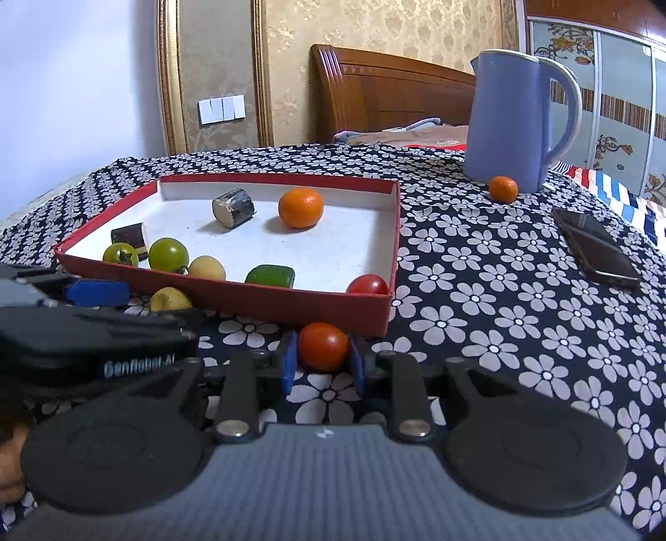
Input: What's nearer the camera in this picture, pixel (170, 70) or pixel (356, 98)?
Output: Pixel (170, 70) is closer to the camera.
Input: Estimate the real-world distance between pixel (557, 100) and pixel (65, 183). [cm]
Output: My estimate is 392.1 cm.
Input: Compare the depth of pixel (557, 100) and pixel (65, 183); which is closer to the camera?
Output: Pixel (65, 183) is closer.
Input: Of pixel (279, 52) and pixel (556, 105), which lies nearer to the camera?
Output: The closer one is pixel (279, 52).
